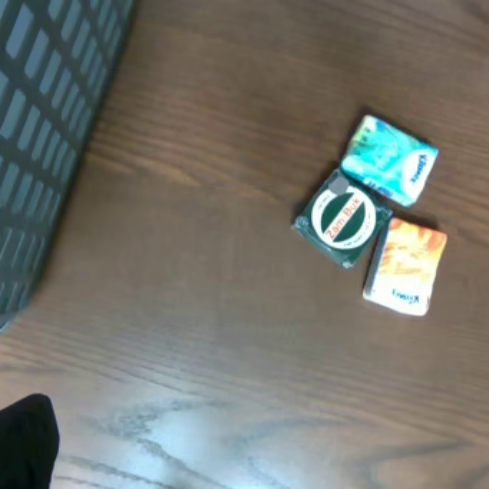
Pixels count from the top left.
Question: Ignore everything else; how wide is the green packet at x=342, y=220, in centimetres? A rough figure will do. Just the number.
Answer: 6

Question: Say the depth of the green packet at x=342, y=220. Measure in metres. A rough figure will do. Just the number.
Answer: 0.40

